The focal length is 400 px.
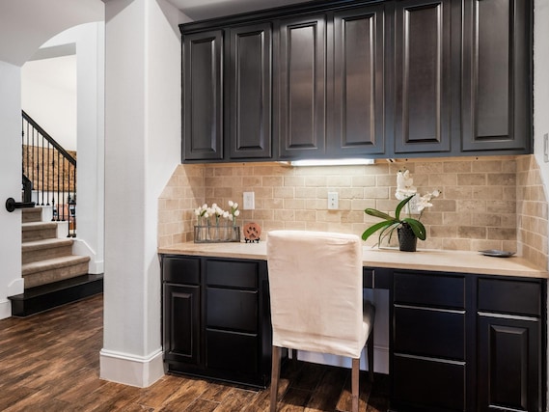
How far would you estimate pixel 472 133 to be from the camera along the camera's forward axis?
2.32m

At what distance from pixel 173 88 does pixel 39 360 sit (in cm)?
229

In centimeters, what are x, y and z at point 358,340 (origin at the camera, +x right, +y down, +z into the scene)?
(43, 70, 207)

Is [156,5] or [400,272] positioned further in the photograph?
[156,5]

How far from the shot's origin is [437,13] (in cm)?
237

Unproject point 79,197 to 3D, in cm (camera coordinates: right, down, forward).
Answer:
(-260, -12, 522)

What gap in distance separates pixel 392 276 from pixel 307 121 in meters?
1.13

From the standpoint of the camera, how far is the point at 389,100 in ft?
8.10

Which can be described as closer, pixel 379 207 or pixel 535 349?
pixel 535 349

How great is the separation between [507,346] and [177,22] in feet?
9.65

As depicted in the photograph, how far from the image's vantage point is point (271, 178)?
3.15 meters

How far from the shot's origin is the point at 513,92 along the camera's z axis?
2.24 m

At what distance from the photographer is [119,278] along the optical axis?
269 cm

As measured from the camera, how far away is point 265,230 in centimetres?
316

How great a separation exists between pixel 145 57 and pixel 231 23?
2.19ft

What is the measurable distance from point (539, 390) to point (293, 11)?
2588 mm

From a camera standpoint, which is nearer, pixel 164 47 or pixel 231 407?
pixel 231 407

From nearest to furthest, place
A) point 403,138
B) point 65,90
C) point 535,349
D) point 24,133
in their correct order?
point 535,349 < point 403,138 < point 24,133 < point 65,90

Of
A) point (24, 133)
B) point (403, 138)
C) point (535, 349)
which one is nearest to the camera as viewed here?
point (535, 349)

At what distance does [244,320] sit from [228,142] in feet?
4.09

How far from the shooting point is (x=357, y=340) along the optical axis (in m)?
2.07

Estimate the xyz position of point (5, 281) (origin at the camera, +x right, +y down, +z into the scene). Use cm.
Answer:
(-276, 77, 399)

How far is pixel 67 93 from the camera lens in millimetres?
8568
